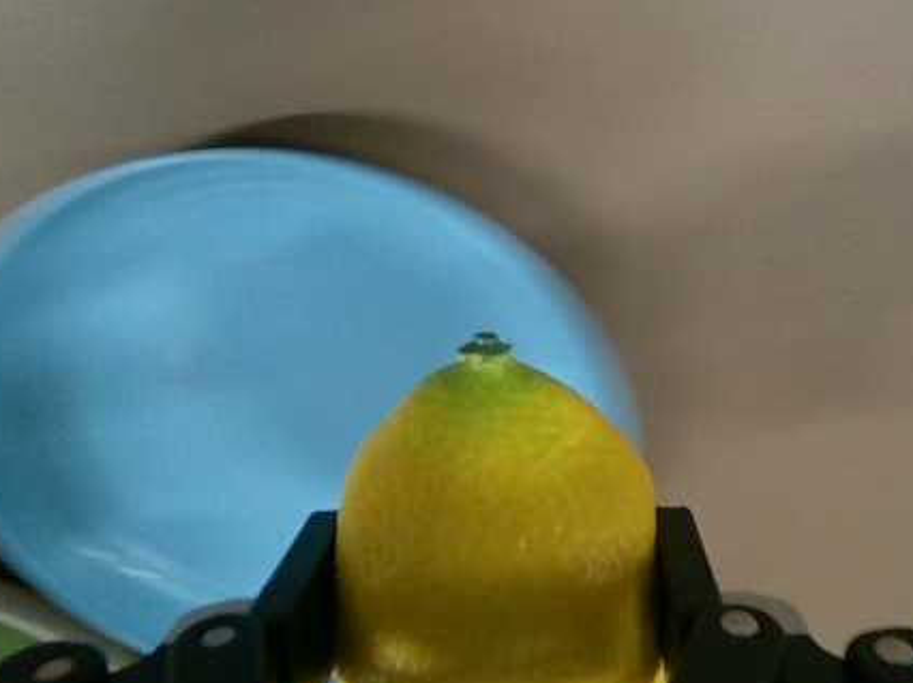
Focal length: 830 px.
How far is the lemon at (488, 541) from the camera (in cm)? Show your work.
Actual size ≈ 5.0 cm
Edge pixels: (337, 541), (652, 541)
Size in pixels = 652 - 337 = 315 px
Depth = focal length × actual size / size in pixels = 830 × 5.0 / 315 = 13.2 cm
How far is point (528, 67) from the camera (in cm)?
21.8
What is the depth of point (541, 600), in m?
0.118
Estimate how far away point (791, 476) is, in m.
0.273
